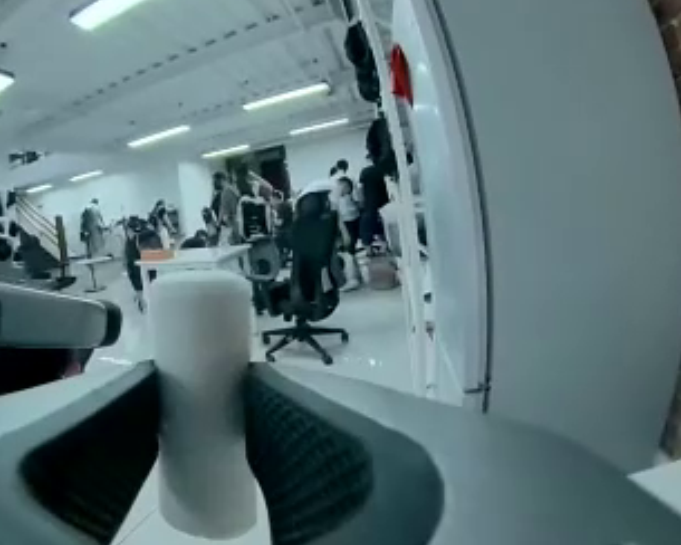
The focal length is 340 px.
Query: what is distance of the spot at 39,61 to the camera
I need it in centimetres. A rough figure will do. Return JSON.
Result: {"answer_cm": 181}
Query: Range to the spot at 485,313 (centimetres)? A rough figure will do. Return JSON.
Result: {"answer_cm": 73}
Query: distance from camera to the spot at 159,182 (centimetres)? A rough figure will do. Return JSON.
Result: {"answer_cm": 354}
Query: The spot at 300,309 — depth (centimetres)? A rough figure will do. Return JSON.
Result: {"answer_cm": 236}
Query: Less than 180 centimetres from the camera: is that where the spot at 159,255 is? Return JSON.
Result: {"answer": false}
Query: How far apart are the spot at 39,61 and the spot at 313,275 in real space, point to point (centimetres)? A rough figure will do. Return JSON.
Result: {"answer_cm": 318}
